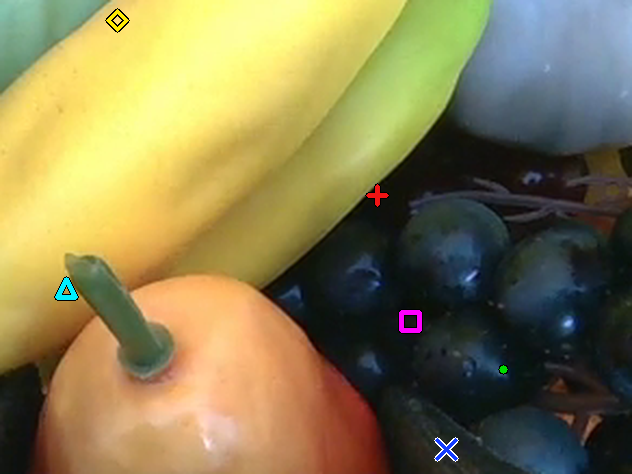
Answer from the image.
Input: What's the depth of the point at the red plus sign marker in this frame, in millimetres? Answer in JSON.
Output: {"value_mm": 155}
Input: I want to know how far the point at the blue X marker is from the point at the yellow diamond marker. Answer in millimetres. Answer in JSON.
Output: {"value_mm": 68}
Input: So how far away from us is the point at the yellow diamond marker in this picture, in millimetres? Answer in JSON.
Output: {"value_mm": 103}
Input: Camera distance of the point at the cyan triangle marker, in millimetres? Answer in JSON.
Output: {"value_mm": 106}
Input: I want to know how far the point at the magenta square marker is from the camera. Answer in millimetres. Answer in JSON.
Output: {"value_mm": 142}
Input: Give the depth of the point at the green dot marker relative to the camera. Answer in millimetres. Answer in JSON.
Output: {"value_mm": 126}
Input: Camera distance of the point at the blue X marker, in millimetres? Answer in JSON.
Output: {"value_mm": 111}
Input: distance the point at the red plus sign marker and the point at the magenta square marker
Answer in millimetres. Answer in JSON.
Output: {"value_mm": 25}
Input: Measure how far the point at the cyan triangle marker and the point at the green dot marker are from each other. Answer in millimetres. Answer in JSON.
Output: {"value_mm": 64}
